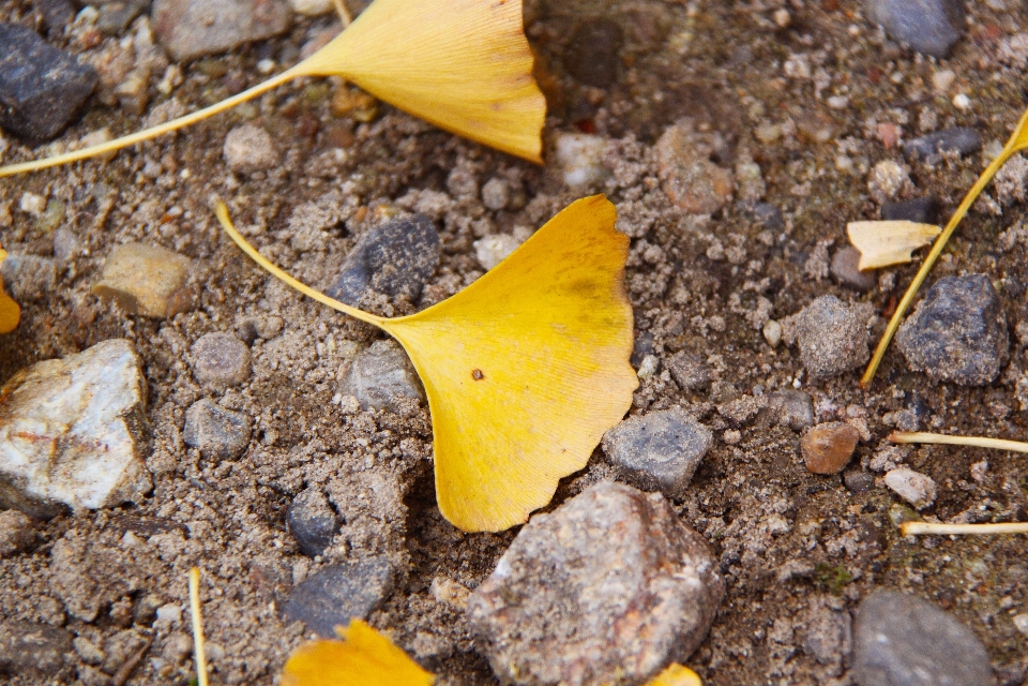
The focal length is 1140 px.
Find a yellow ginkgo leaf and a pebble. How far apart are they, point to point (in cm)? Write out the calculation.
Yellow ginkgo leaf: pixel (519, 366), depth: about 19.4 cm
Pebble: pixel (339, 595), depth: about 18.4 cm
Offset across the image: about 4.7 cm
Depth offset = 19.4 - 18.4 = 1.0 cm
Total distance = sqrt(offset across the image^2 + depth offset^2) = sqrt(4.7^2 + 1.0^2) = 4.8 cm
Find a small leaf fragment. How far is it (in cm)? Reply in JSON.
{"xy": [889, 241], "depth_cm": 20.9}
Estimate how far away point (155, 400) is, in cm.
20.0
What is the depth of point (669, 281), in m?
0.213
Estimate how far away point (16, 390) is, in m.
0.198
